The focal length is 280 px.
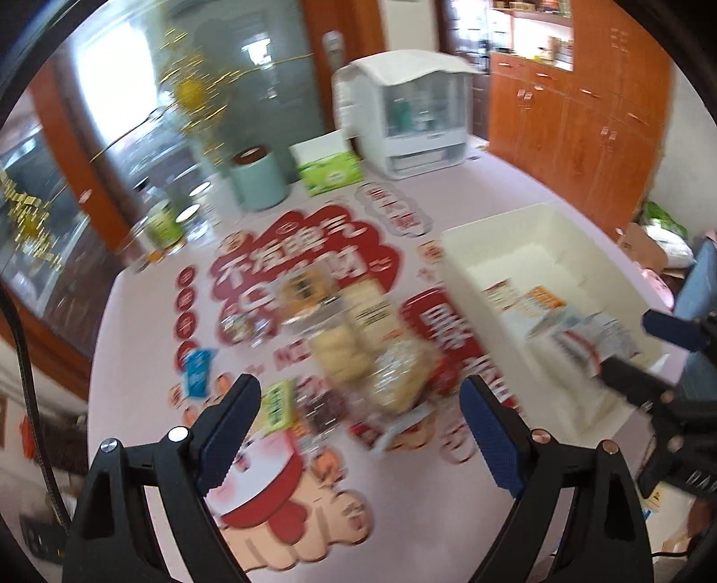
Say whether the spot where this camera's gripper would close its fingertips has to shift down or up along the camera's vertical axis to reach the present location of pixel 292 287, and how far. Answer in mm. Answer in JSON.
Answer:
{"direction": "up", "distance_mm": 58}

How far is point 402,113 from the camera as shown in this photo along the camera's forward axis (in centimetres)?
46.4

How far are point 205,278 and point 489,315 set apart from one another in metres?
0.489

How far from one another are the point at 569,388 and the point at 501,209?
38.2 cm

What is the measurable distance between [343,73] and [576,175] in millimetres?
1737

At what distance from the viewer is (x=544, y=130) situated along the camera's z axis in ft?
4.226

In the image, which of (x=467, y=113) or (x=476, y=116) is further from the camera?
(x=476, y=116)

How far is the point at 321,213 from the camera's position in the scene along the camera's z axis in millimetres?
543

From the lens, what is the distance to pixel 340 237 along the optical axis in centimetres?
48.6

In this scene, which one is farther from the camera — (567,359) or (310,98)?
(310,98)

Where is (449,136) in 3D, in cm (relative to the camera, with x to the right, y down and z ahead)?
(21.0, -38.0, 51.8)

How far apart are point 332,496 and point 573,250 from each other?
0.485m

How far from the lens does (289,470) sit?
0.265m

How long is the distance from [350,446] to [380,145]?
549 millimetres

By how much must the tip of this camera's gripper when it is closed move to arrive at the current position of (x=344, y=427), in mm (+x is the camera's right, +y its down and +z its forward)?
(-14, 103, 156)

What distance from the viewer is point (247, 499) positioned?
24.4 cm

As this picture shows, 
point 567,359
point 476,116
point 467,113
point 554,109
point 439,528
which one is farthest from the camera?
point 476,116

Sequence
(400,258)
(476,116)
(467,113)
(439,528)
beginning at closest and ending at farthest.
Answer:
(439,528)
(400,258)
(467,113)
(476,116)

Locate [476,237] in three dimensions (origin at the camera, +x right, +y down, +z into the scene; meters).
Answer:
(0.169, -0.094, 0.357)

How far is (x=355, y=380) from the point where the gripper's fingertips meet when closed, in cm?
17.7

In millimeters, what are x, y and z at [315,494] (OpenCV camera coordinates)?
(-45, 207, 245)

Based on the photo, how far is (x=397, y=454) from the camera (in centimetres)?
26.5

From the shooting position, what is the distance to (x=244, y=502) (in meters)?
0.241

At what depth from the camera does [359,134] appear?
0.566 meters

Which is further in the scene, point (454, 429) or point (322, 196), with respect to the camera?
point (322, 196)

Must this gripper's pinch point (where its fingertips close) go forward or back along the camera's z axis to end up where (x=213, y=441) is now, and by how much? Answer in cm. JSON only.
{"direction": "back", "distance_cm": 6.3}

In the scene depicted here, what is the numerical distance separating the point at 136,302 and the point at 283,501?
1.744 ft
